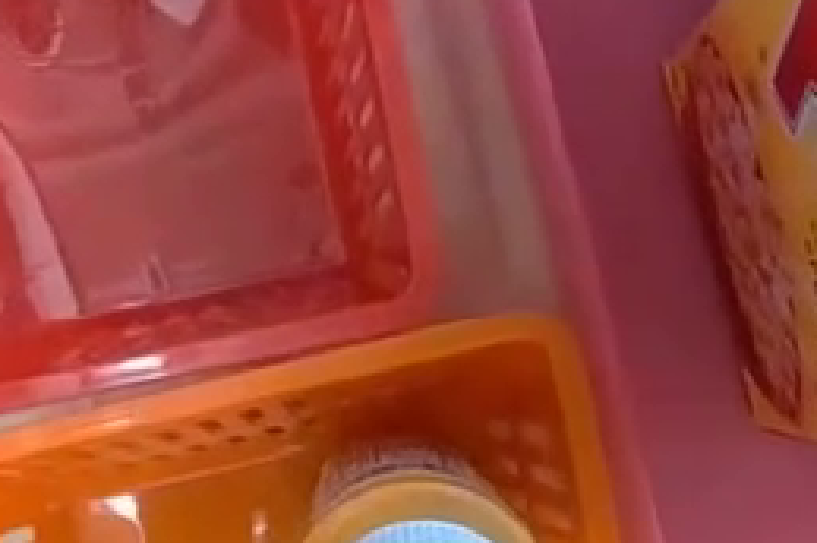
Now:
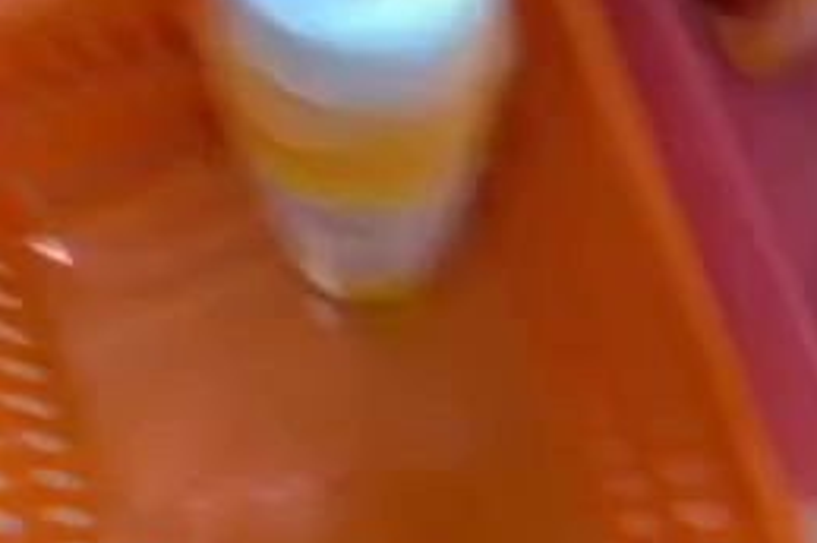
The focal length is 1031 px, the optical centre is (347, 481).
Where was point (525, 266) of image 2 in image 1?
out of view
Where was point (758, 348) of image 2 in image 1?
out of view
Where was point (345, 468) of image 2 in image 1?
out of view
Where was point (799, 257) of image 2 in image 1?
out of view
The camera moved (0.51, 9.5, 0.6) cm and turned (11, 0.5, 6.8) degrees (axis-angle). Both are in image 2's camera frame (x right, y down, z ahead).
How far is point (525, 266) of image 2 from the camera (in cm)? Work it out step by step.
In image 1: out of view, so can't triangulate
Depth ≈ 18.3 cm
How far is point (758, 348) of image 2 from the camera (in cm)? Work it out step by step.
In image 1: out of view, so can't triangulate
Depth ≈ 14.0 cm
